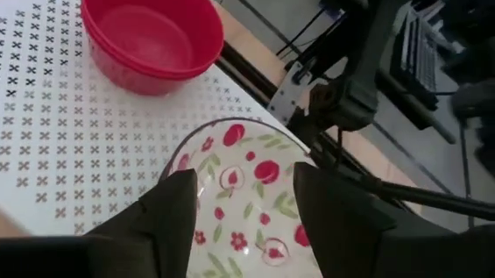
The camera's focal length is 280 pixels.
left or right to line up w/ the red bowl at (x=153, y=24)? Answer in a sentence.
Horizontally, the red bowl at (x=153, y=24) is offset from the gripper to the left.
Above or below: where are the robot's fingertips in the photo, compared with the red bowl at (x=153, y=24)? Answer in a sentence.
In the photo, the robot's fingertips are below the red bowl at (x=153, y=24).
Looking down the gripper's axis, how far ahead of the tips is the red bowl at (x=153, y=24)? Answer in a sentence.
Depth-wise, along the approach, the red bowl at (x=153, y=24) lies in front of the fingers by 0.207 meters.
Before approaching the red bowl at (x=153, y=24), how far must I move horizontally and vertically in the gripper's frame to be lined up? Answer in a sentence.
The alignment correction needed for the red bowl at (x=153, y=24) in the gripper's own frame is 0.075 meters to the left and 0.051 meters up.
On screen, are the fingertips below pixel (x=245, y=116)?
Yes.
